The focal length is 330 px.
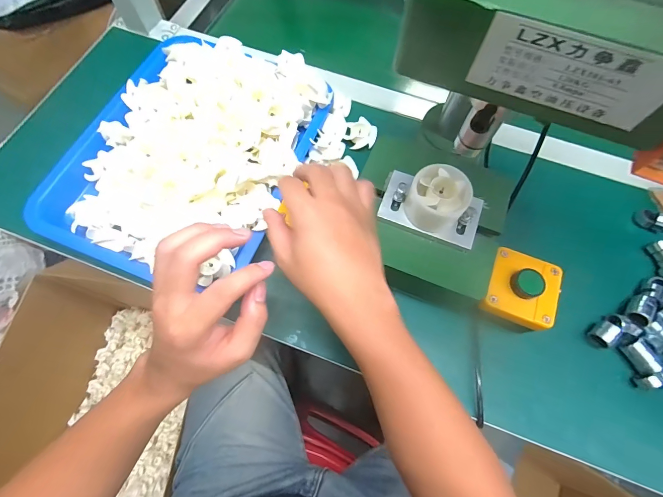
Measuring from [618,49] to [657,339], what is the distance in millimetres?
378

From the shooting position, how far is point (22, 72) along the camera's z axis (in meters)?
0.89

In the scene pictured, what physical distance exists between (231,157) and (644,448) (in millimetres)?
533

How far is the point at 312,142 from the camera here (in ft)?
1.37

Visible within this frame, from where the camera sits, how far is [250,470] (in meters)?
0.45

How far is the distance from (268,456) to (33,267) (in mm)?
702

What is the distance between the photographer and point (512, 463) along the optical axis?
1.645ft

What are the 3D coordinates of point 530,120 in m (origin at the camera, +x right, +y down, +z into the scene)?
(0.214, -0.138, 0.360)

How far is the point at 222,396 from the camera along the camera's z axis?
0.50 metres

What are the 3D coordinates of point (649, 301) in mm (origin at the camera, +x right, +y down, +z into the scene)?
(348, 58, 365)

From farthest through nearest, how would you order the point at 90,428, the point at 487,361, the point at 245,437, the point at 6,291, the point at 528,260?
1. the point at 6,291
2. the point at 245,437
3. the point at 487,361
4. the point at 528,260
5. the point at 90,428

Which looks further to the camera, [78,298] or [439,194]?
[78,298]

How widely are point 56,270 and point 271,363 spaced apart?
52.6 centimetres

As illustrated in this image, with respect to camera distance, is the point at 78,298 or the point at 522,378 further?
the point at 78,298

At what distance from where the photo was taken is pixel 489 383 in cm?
37.2

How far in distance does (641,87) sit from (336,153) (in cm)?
32.6

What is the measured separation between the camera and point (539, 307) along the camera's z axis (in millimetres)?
324

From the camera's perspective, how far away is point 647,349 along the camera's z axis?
1.133ft

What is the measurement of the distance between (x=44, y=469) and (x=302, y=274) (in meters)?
0.26

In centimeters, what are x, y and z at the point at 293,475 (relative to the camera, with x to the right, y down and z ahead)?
(-5.2, 30.4, 44.8)

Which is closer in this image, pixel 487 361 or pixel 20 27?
pixel 487 361

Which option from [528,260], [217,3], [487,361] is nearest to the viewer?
[528,260]

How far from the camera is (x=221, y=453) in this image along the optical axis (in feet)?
1.50
